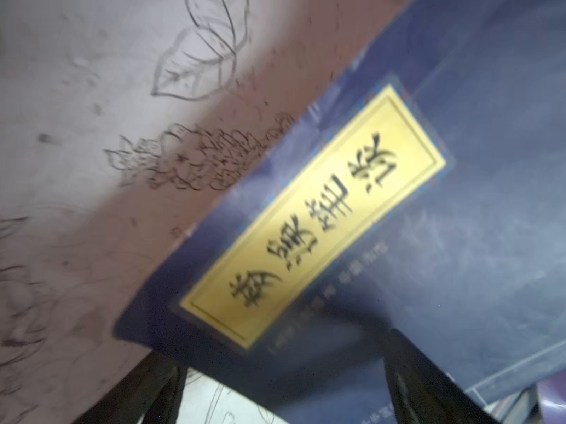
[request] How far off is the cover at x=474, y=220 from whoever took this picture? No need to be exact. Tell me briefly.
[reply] I'd say 3 inches.
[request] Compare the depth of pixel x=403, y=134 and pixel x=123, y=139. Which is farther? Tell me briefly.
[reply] Probably pixel x=123, y=139.
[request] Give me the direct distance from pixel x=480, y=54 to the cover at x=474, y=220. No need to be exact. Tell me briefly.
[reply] About 2 inches, straight-line.
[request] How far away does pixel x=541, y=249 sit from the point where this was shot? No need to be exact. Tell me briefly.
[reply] 3 inches, roughly.
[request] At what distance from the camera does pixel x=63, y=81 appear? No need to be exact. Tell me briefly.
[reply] That's 3 inches.
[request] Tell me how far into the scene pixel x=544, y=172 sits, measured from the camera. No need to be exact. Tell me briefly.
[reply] Looks like 3 inches.
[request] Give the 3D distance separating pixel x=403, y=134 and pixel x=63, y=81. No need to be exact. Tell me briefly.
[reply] The distance is about 5 inches.
